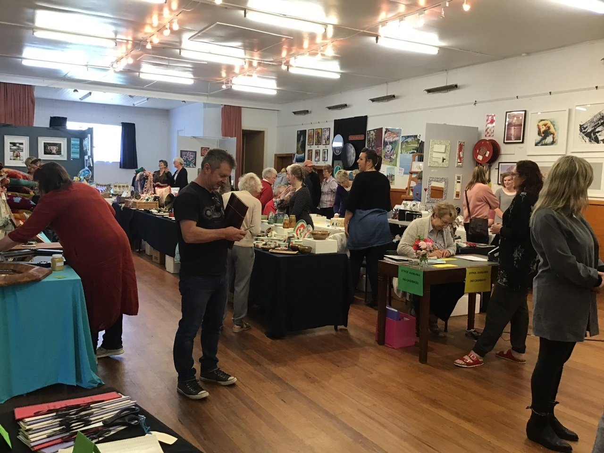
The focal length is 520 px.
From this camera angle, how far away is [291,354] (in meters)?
4.16

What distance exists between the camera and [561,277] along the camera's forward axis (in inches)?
105

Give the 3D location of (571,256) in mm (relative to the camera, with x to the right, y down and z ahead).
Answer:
(1344, 152, 2604)

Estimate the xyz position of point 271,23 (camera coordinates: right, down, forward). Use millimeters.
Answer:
(-398, -2612, 6719)

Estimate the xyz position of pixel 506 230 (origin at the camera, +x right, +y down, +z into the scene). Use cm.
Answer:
(145, 3, 370)

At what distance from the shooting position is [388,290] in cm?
566

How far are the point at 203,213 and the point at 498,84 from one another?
686 cm

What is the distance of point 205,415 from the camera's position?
3.07 meters

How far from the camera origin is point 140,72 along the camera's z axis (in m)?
10.6

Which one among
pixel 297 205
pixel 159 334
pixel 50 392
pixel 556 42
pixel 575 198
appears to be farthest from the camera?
pixel 556 42

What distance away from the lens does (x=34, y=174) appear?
10.7 feet

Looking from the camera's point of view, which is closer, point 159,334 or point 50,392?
point 50,392

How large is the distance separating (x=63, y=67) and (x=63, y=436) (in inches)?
409

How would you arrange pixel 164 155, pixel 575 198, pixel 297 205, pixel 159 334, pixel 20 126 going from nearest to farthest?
pixel 575 198
pixel 159 334
pixel 297 205
pixel 20 126
pixel 164 155

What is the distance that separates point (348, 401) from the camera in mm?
3340

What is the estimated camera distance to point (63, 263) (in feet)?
11.0

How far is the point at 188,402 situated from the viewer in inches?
127

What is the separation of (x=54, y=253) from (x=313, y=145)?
9861 millimetres

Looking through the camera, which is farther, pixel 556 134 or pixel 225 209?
pixel 556 134

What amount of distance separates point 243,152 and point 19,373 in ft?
42.6

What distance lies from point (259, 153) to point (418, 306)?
1088 centimetres

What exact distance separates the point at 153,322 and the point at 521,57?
6.68 meters

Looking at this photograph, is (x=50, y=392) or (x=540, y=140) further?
(x=540, y=140)
